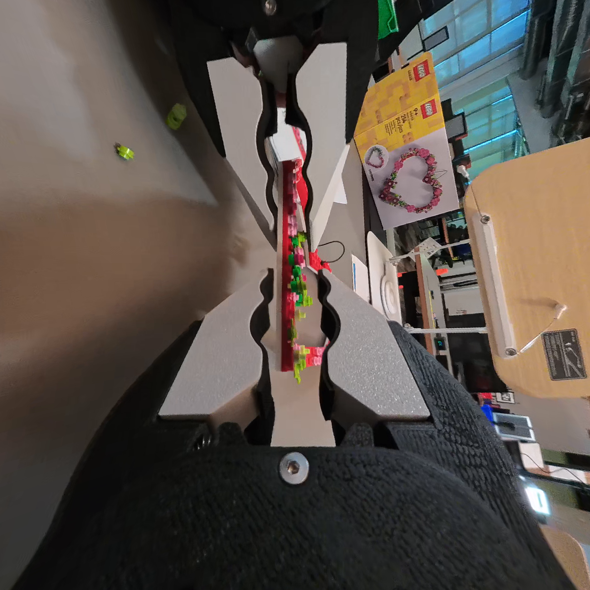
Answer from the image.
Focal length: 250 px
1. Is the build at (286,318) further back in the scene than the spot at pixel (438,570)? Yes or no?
Yes
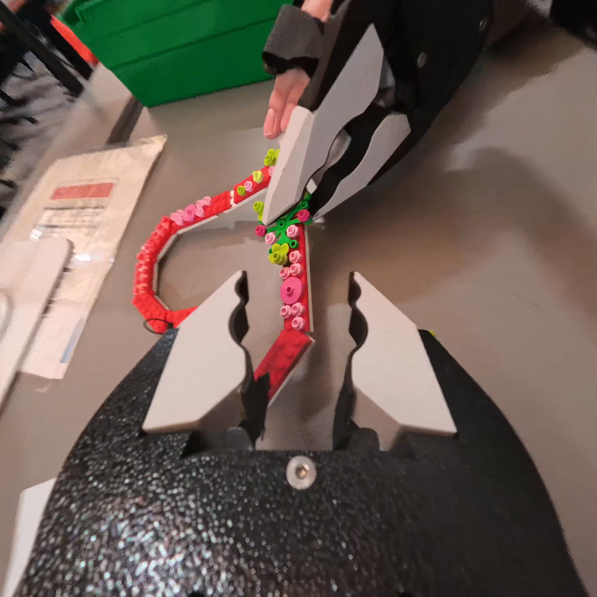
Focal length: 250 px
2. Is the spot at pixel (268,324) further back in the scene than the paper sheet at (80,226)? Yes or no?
No
